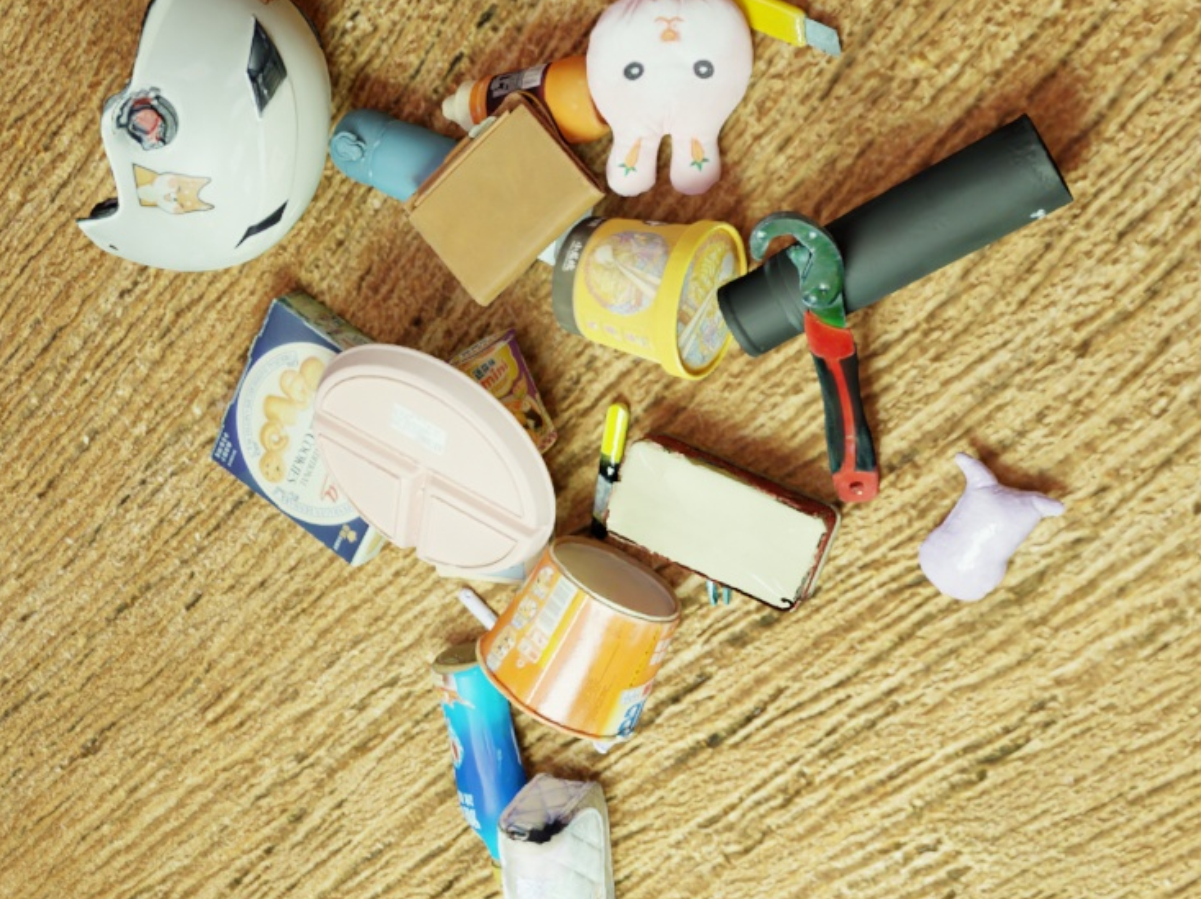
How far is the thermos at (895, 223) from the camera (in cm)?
106.2
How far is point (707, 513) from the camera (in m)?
1.129
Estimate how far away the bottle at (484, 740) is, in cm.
134.3
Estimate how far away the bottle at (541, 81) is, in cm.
117.4
